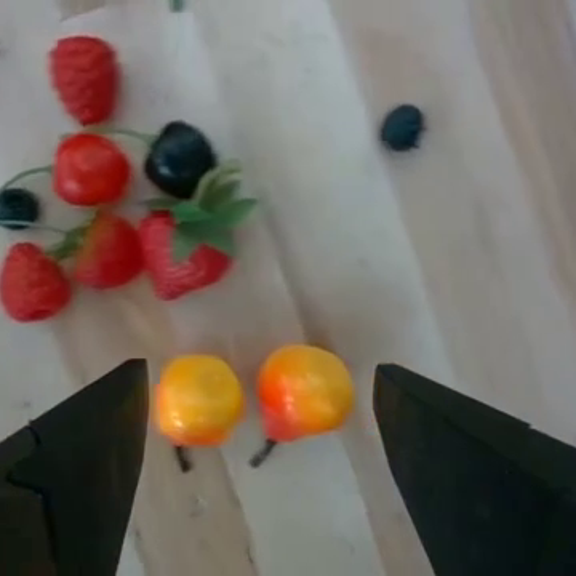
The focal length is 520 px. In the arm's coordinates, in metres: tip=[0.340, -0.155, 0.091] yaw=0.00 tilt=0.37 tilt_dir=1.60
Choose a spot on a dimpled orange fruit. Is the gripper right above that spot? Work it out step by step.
Dimpled orange fruit: pixel (199, 394)
Spot straight below the gripper: (247, 350)
Gap right in the image ≈ -0.016 m
Gap up in the image ≈ -0.012 m
Image right, in the arm's axes = (cos(yaw), sin(yaw)) = (cos(0.00), sin(0.00)) = (1.000, 0.000)
Image up, in the arm's axes = (-sin(yaw), cos(yaw)) = (0.000, 1.000)
Move = gap right * image right + gap up * image up = -0.016 * (1.000, 0.000) + (-0.012) * (0.000, 1.000) = (-0.016, -0.012) m
Goal = tip + move = (0.340, -0.155) + (-0.016, -0.012) = (0.324, -0.167) m
Length of the move = sqrt((-0.016)^2 + (-0.012)^2) = 0.02000 m
Lined up (within 0.02 m)? 0.02000 >= 0.02, so no
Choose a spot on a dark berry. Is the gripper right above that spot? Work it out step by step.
Dark berry: pixel (405, 120)
Spot straight below the gripper: (247, 350)
Gap right in the image ≈ 0.053 m
Gap up in the image ≈ 0.078 m
Image right, in the arm's axes = (cos(yaw), sin(yaw)) = (cos(0.00), sin(0.00)) = (1.000, 0.000)
Image up, in the arm's axes = (-sin(yaw), cos(yaw)) = (0.000, 1.000)
Move = gap right * image right + gap up * image up = 0.053 * (1.000, 0.000) + 0.078 * (0.000, 1.000) = (0.053, 0.078) m
Goal = tip + move = (0.340, -0.155) + (0.053, 0.078) = (0.393, -0.077) m
Length of the move = sqrt(0.053^2 + 0.078^2) = 0.094 m
Lined up (within 0.02 m)? 0.094 >= 0.02, so no
